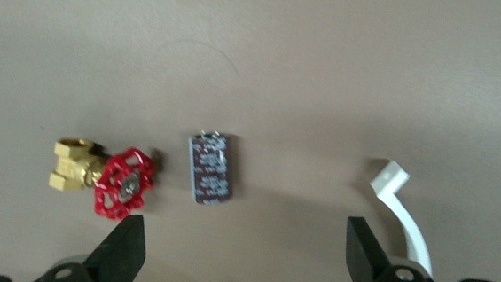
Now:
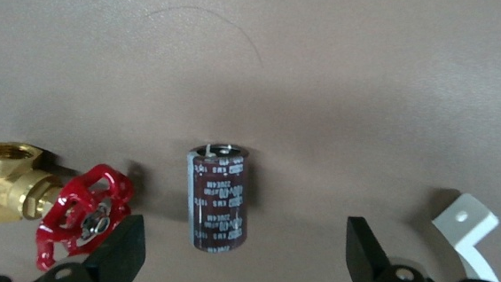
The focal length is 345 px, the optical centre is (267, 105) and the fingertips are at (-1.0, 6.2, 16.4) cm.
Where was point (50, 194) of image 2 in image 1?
[100, 169]
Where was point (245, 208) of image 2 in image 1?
[229, 174]
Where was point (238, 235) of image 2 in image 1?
[225, 192]
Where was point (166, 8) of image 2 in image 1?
[172, 42]
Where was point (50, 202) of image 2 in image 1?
[100, 173]
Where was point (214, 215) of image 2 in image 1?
[206, 177]
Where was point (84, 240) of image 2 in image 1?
[123, 198]
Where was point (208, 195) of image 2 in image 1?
[202, 164]
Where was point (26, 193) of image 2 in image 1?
[85, 169]
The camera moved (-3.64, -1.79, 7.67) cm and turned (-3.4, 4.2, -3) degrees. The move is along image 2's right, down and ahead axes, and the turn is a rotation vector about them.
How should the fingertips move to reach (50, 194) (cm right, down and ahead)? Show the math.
Same point in image 1: (100, 169)
Lens distortion: small
Without the rotation = (100, 169) rotated by (3.4, -4.2, 3) degrees = (66, 140)
Disparity in y = 140 - 194 = -54 px
Pixels from centre = 140 - 105 = 35 px
Depth = (focal length × move down - pixels from centre × move ahead) / disparity = (345 × (-1.79) - 35 × 7.67) / (-54) = (-617.55 - 268.45) / (-54) = -886 / (-54) = 16.4 cm
Right of the camera = (x - centre x) × depth / focal length = (50 - 267) × 16.4 / 345 = -10.3 cm
Down from the camera = (y - centre y) × depth / focal length = (194 - 105) × 16.4 / 345 = 4.2 cm
Offset = (right, down, depth) - fingertips = (-10.3, 4.2, 16.4) - (-1.0, 6.2, 16.4) = (-9.3, -2.0, 0.0) cm
Between the fingers? no
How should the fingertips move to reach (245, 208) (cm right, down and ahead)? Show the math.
Same point in image 1: (229, 174)
Lens distortion: small
Without the rotation = (229, 174) rotated by (3.4, -4.2, 3) degrees = (201, 151)
Disparity in y = 151 - 208 = -57 px
Pixels from centre = 151 - 105 = 46 px
Depth = (focal length × move down - pixels from centre × move ahead) / disparity = (345 × (-1.79) - 46 × 7.67) / (-57) = (-617.55 - 352.82) / (-57) = -970.37 / (-57) = 17.0 cm
Right of the camera = (x - centre x) × depth / focal length = (245 - 267) × 17.0 / 345 = -1.1 cm
Down from the camera = (y - centre y) × depth / focal length = (208 - 105) × 17.0 / 345 = 5.1 cm
Offset = (right, down, depth) - fingertips = (-1.1, 5.1, 17.0) - (-1.0, 6.2, 16.4) = (-0.1, -1.1, 0.6) cm
Between the fingers? maybe
